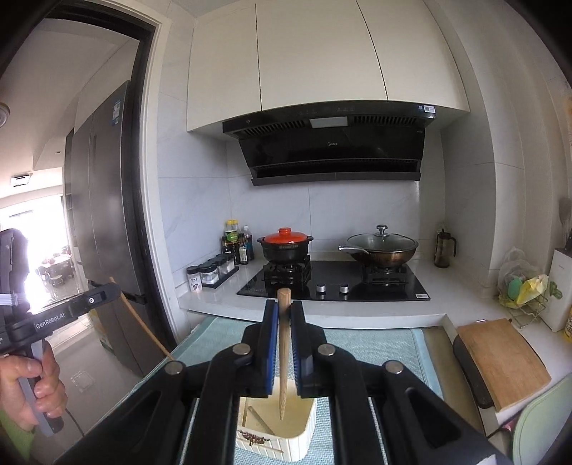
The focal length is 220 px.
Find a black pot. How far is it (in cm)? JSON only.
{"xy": [281, 254], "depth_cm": 93.2}
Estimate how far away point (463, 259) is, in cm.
75.3
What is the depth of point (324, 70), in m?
0.639
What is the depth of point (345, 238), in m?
1.171
